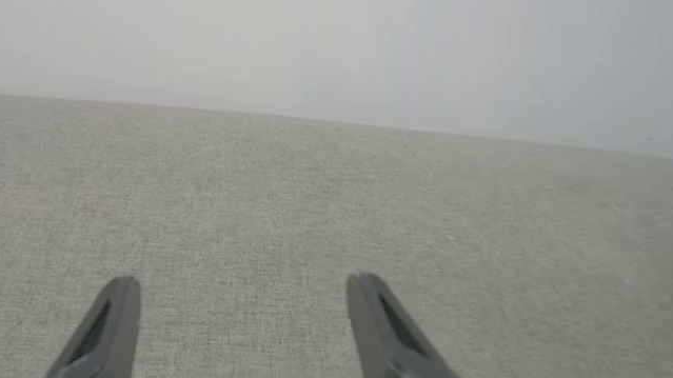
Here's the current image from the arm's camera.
farther item, pixel (30, 147) vs pixel (259, 237): pixel (30, 147)
foreground pick, pixel (269, 323) vs pixel (79, 79): pixel (269, 323)
pixel (220, 25) depth (from camera): 52.0 cm
pixel (218, 201) camera range: 28.1 cm
